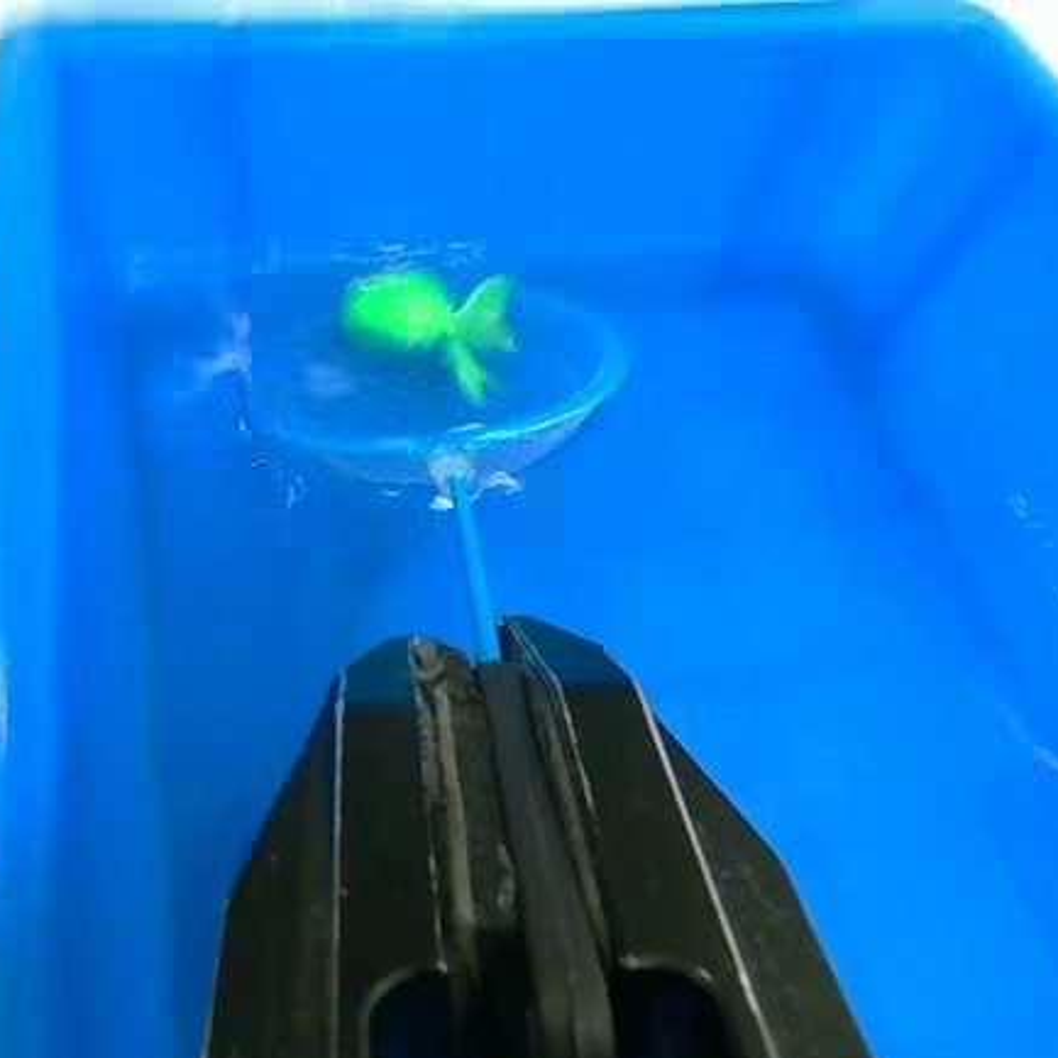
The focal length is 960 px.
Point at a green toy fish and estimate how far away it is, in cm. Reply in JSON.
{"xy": [399, 311], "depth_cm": 19.0}
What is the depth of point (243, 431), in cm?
18.8
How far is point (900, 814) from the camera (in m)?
0.169
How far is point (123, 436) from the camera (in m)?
0.183
